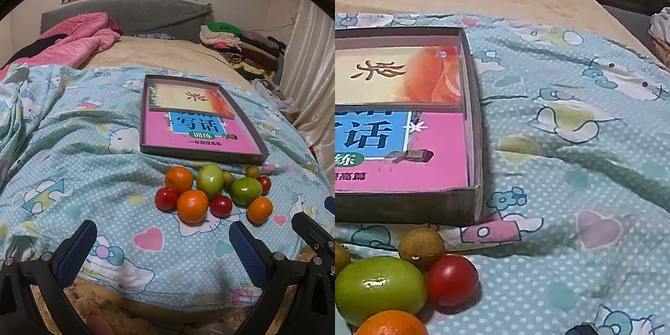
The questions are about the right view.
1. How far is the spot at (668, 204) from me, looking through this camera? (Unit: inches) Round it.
12 inches
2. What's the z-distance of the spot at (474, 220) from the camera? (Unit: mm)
249 millimetres
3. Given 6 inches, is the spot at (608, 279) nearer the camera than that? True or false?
false
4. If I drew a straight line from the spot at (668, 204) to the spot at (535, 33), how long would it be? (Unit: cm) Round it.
34 centimetres
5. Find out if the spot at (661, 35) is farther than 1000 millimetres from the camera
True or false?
true
